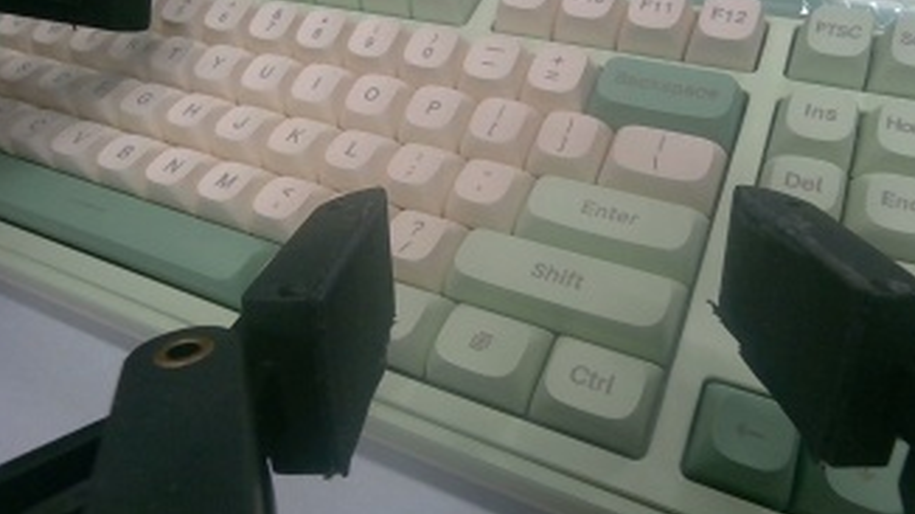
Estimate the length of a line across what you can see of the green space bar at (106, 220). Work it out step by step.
Real span ≈ 1.7 cm
Edges: (95, 253), (116, 192)
Apparent span = sqrt((116 - 95)^2 + (253 - 192)^2) = 65 px
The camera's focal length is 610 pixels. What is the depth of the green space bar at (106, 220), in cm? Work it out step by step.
Distance from the camera = focal length * real span / apparent span = 610 * 1.7 / 65 = 16.0 cm
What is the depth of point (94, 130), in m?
0.178
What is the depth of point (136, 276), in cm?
15.3
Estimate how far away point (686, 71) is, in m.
0.150
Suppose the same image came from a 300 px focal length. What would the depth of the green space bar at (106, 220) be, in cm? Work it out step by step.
Distance from the camera = focal length * real span / apparent span = 300 * 1.7 / 65 = 7.8 cm
